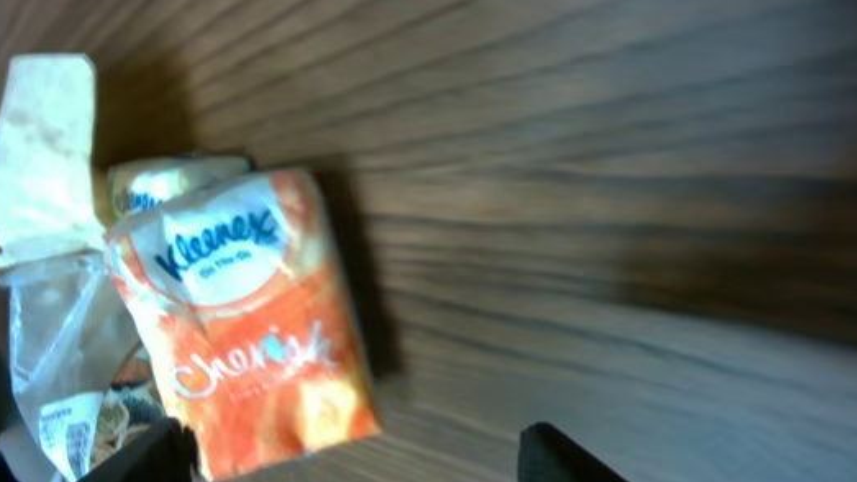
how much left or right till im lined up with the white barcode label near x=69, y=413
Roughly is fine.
Left by 4 in
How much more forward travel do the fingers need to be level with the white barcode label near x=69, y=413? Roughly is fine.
3 in
